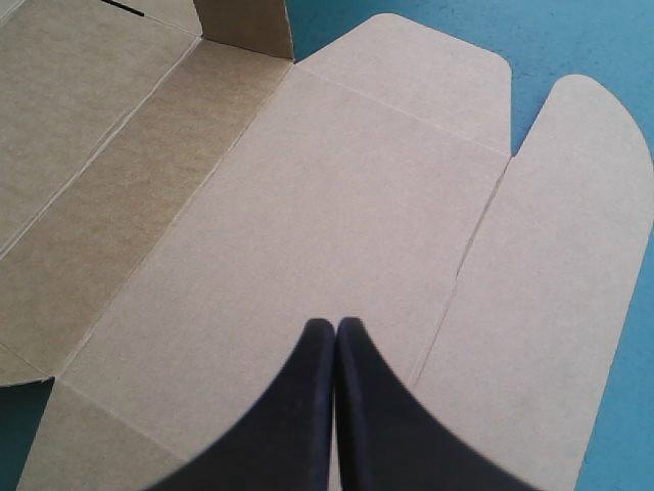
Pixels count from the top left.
**Calculate the distance from the surface at (118, 182) to the lid panel @ (307, 193). Answer in a sentence.**
From the surface at (118, 182) to the lid panel @ (307, 193) it is 13.8 centimeters.

**How far back from the lens is the surface at (118, 182)? Answer in a sentence.**
Seen from the camera, the surface at (118, 182) lies at a depth of 37.0 centimeters.

**I want to know how far the surface at (618, 30) is from the camera. Answer in a sentence.**
The depth of the surface at (618, 30) is 43.1 centimeters.

**Q: distance between the surface at (613, 394) and the surface at (618, 30)? Answer in a sentence.**
The estimated distance from the surface at (618, 30) to the surface at (613, 394) is 30.6 centimeters.

